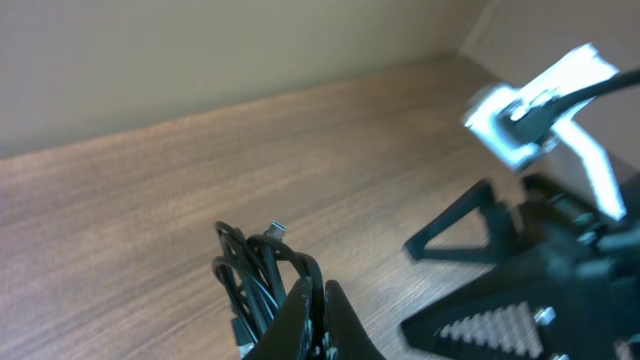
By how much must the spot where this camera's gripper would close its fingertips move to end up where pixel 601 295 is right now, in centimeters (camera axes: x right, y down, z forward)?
(10.9, 1.0, 2.8)

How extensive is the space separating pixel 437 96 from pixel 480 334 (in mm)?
614

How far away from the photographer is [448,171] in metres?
0.531

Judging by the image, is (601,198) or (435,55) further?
(435,55)

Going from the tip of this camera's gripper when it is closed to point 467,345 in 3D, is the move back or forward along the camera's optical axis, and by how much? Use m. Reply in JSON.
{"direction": "forward", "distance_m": 0.057}

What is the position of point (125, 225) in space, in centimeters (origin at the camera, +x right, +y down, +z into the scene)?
(-21.2, 4.9, 35.1)

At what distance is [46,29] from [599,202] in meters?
0.470

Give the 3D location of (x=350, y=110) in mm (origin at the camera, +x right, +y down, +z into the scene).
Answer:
(54, -126, 580)

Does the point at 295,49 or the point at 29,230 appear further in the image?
the point at 295,49

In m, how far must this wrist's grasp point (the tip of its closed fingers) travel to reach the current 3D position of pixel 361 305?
0.278

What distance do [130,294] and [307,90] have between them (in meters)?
0.426

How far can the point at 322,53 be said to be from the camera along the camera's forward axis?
575 millimetres

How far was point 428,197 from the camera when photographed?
48.1 cm

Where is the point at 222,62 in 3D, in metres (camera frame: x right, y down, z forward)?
(-0.143, -0.172, 0.471)

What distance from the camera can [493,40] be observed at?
0.799m

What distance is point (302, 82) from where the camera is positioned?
1.966ft

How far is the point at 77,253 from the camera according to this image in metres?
0.320

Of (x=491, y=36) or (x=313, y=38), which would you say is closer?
(x=313, y=38)

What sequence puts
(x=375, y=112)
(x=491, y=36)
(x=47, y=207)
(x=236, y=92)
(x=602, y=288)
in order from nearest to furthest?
(x=602, y=288)
(x=47, y=207)
(x=236, y=92)
(x=375, y=112)
(x=491, y=36)

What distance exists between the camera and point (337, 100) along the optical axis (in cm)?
59.2

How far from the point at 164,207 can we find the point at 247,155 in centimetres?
13.1

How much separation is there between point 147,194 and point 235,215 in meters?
0.106

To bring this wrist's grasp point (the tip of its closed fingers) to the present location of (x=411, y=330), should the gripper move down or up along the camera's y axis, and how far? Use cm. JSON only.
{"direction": "down", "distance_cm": 4.1}

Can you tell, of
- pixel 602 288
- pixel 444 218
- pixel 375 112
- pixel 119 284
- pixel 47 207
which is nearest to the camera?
pixel 602 288

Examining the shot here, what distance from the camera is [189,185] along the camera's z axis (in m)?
0.401

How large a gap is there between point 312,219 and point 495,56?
70.4cm

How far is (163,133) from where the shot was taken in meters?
0.448
